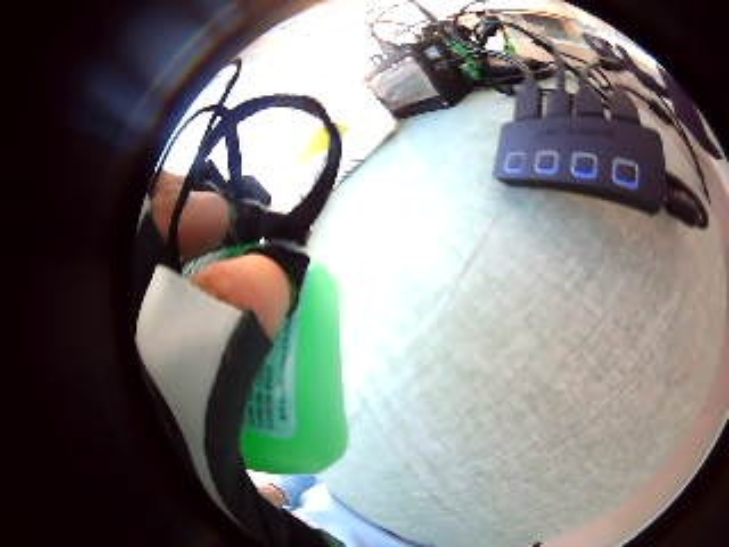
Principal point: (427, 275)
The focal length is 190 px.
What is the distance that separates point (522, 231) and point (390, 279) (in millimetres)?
93

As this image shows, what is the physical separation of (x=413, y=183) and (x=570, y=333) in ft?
0.51

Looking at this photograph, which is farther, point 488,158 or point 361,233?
point 361,233

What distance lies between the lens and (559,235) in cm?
7.6

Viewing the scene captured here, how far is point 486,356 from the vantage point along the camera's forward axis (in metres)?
0.08

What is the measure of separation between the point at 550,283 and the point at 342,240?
199mm

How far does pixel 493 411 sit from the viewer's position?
72mm

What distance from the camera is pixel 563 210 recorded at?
7.6 centimetres

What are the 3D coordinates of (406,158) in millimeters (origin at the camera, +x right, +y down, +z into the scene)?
(-22, -124, 171)

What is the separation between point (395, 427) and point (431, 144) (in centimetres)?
24.0

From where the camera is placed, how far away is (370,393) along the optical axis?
0.387 ft

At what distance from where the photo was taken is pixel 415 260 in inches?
4.91

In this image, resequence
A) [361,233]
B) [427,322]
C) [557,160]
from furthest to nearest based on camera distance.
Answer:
[361,233] > [427,322] > [557,160]

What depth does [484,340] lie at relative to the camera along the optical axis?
8.6 centimetres

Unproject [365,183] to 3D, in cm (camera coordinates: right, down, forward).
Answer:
(-7.6, -11.4, 20.5)

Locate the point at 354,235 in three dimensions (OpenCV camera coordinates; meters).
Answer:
(-0.076, -0.042, 0.182)

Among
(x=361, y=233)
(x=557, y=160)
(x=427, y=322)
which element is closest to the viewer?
(x=557, y=160)

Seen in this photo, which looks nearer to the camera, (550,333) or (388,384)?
(550,333)

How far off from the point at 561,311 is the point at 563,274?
0.02 m

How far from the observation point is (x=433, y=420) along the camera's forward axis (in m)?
0.09

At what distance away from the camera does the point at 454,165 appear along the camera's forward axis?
0.422ft

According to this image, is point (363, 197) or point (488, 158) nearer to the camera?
point (488, 158)

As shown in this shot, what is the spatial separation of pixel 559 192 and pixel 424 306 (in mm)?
103
